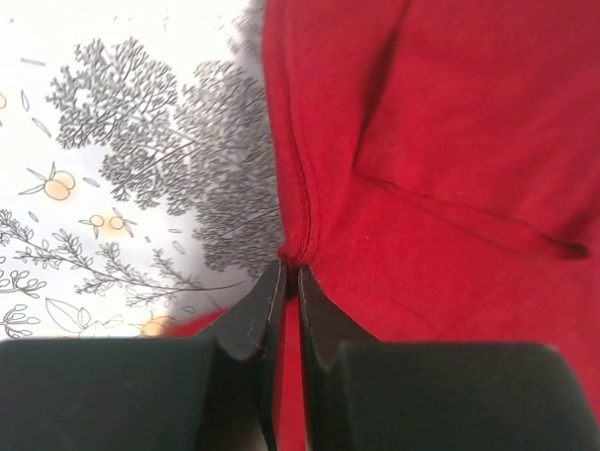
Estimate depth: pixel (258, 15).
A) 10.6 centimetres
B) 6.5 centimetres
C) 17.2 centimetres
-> C)
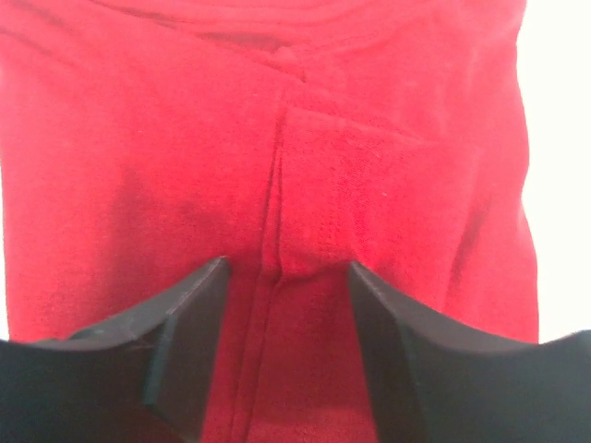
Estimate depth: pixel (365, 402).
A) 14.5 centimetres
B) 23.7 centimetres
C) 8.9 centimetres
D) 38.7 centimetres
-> A)
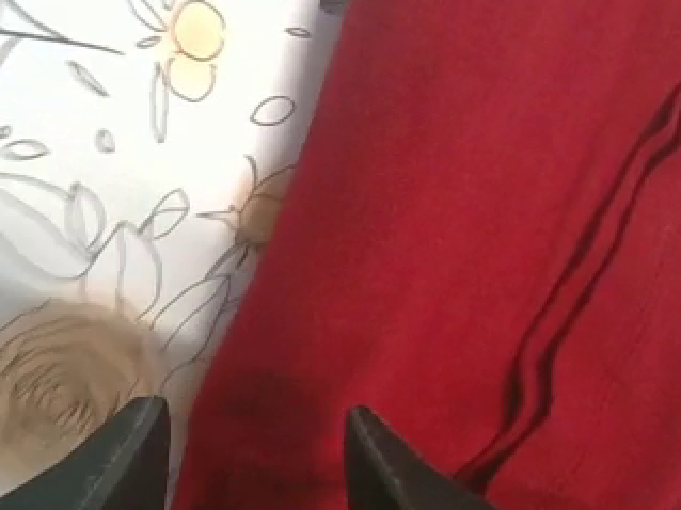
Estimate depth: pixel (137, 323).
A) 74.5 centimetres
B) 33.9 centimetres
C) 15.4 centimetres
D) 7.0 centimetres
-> C)
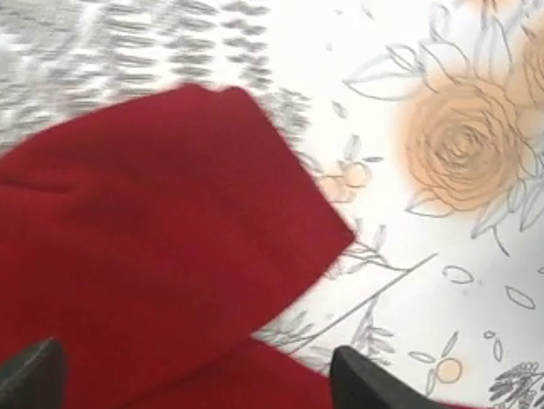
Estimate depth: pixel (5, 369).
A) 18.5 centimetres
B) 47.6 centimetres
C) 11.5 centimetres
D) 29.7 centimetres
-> C)
